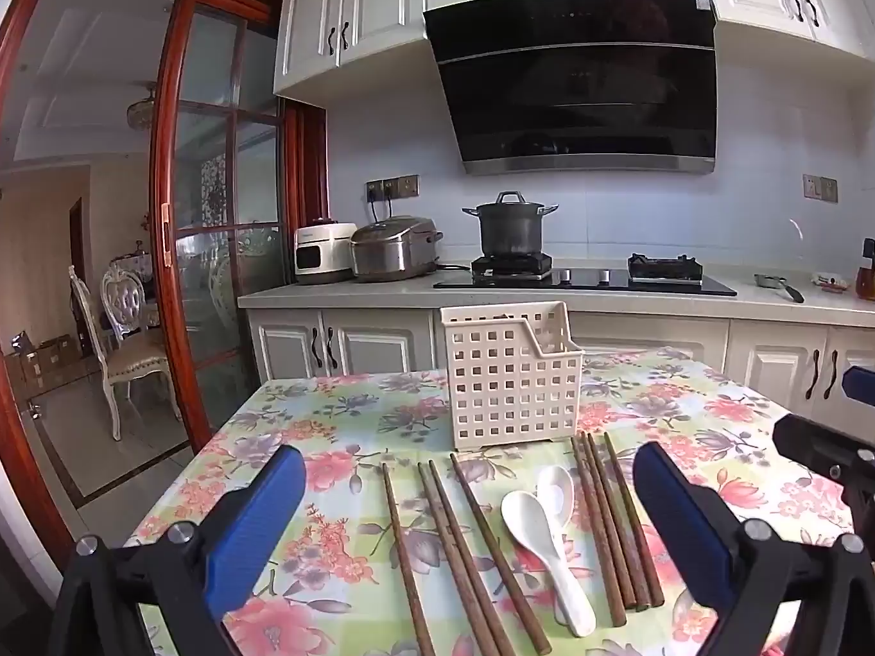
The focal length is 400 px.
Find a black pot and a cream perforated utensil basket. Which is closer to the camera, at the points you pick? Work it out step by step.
Black pot: at (509, 226), depth ≈ 111.3 cm
Cream perforated utensil basket: at (512, 356), depth ≈ 40.2 cm
Depths: 40.2 < 111.3
Closer: cream perforated utensil basket
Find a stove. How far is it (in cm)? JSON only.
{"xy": [680, 275], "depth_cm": 98.2}
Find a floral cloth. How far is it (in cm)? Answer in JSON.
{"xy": [323, 631], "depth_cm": 19.6}
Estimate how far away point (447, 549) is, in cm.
27.8
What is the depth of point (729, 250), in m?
1.207
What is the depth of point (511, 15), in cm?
91.2
